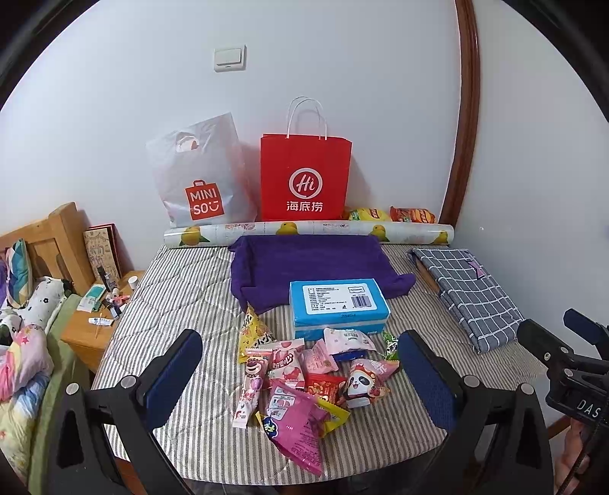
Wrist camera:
Query: What's the camera's distance to the wall at (343,69)? Use a full sentence.
Result: Looking through the camera, the wall at (343,69) is about 49.2 cm away.
Query: please estimate depth for the red paper bag at (305,177)
Use a full sentence.
Result: Judging by eye, the red paper bag at (305,177) is 55.9 cm from the camera.
Query: How much further from the lens than the point at (227,420) is the point at (230,84)? Use a full sentence.
Result: The difference in camera distance, the point at (230,84) minus the point at (227,420), is 24.1 cm.
Query: How far away from the viewer does the point at (269,353) sit? Use a full sentence.
Result: The point at (269,353) sits 31.5 cm from the camera.
Query: Tell me the distance from the camera to the point at (293,190). Use a full sentence.
Result: The estimated depth of the point at (293,190) from the camera is 57.9 cm.
Query: What depth does the camera see the point at (220,144) at? Use a full sentence.
Result: Judging by eye, the point at (220,144) is 45.3 cm from the camera.
Query: please estimate depth for the point at (168,332)
Use a full sentence.
Result: The camera sees the point at (168,332) at a depth of 35.6 cm.
